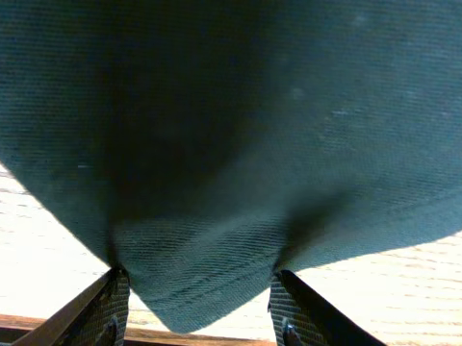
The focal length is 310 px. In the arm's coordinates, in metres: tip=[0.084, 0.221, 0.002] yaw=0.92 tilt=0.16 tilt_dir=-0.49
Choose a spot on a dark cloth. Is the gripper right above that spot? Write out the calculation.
Dark cloth: pixel (243, 137)
Spot straight below the gripper: (197, 264)
Offset right in the image ≈ 0.011 m
Offset up in the image ≈ 0.045 m
Image right, in the arm's axes = (cos(yaw), sin(yaw)) = (cos(0.92), sin(0.92)) = (0.606, 0.796)
Image up, in the arm's axes = (-sin(yaw), cos(yaw)) = (-0.796, 0.606)
Move = offset right × image right + offset up × image up = 0.011 × (0.606, 0.796) + 0.045 × (-0.796, 0.606) = (-0.029, 0.036) m
New position = tip + move = (0.084, 0.221) + (-0.029, 0.036) = (0.055, 0.257) m
Distance to move = √((-0.029)² + 0.036²) = 0.046 m
Lined up (within 0.02 m)? 0.046 ≥ 0.02, so no
